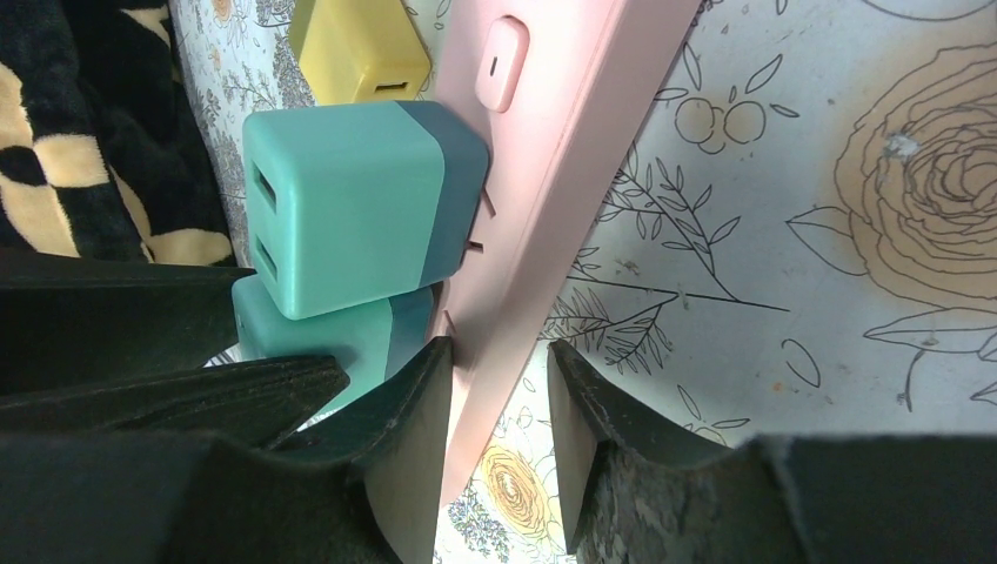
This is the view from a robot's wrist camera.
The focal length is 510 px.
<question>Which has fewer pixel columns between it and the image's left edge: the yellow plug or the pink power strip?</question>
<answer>The yellow plug</answer>
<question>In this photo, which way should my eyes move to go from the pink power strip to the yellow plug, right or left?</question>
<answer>Left</answer>
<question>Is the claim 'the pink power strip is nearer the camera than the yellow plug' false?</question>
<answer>No</answer>
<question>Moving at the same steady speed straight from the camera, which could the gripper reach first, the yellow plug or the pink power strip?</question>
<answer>The pink power strip</answer>
